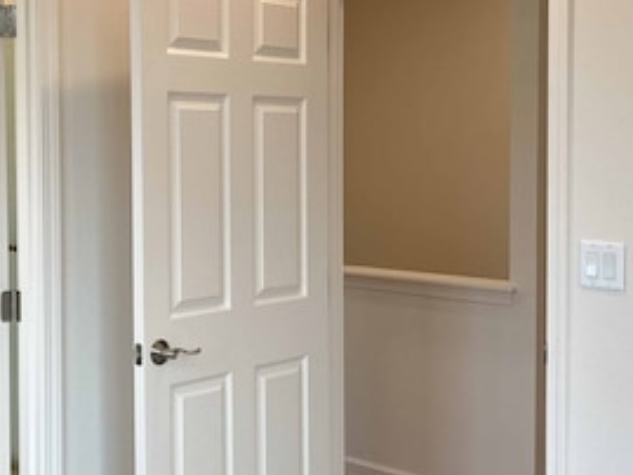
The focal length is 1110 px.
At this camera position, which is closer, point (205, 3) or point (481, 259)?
point (205, 3)

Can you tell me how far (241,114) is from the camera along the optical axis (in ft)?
10.5

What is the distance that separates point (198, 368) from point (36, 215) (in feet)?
2.04

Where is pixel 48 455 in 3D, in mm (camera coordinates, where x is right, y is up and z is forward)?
(-752, -611, 3064)

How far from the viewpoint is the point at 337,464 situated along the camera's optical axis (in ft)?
12.2

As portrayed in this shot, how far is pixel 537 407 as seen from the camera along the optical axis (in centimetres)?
452

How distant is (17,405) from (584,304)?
5.43ft

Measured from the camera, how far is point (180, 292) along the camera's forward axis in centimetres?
304

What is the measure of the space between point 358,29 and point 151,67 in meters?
3.83

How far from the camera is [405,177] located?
21.7ft

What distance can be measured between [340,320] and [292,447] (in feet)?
1.53

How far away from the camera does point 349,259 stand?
686 centimetres

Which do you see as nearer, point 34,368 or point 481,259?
point 34,368

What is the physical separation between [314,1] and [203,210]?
0.80m

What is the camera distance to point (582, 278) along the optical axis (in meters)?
2.97

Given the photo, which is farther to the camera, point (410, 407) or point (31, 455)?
point (410, 407)

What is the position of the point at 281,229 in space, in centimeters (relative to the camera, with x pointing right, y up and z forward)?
(-11, 2, 337)

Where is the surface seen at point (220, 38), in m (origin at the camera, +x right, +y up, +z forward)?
(-0.27, 0.56, 3.11)

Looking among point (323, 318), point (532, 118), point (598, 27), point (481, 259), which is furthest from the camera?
point (481, 259)

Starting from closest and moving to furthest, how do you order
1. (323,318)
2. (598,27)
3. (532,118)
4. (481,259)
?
1. (598,27)
2. (323,318)
3. (532,118)
4. (481,259)

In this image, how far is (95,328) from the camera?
10.4 feet

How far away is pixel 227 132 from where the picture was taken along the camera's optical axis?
316 centimetres

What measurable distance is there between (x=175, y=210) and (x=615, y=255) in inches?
45.1
